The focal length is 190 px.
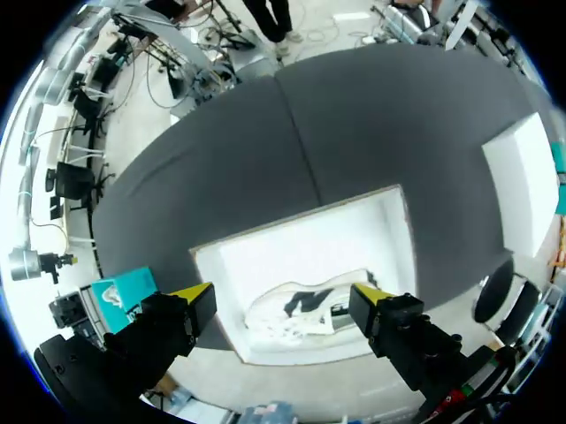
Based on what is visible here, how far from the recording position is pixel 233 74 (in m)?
0.93

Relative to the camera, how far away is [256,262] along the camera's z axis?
15.76 inches

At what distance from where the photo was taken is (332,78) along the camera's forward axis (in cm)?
32.8

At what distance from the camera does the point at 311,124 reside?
35.1 centimetres

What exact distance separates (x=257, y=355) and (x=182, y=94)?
141.9 centimetres

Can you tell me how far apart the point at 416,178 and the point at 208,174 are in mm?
468

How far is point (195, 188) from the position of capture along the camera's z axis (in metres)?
0.42

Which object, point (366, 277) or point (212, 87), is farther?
point (212, 87)

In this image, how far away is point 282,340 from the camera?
31.6 centimetres

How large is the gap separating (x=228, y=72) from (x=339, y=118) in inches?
41.87

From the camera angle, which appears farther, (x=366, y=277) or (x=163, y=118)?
(x=163, y=118)

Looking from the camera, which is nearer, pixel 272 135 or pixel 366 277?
pixel 366 277

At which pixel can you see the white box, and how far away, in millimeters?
(309,225), 368 millimeters

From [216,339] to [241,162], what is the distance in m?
0.51

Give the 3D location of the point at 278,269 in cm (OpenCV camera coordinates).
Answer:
(-1.4, 11.2, 38.9)

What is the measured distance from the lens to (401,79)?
287 millimetres

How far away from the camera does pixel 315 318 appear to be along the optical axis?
0.28 meters

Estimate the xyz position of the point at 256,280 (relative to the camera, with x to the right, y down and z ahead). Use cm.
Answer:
(-6.5, 14.3, 40.3)
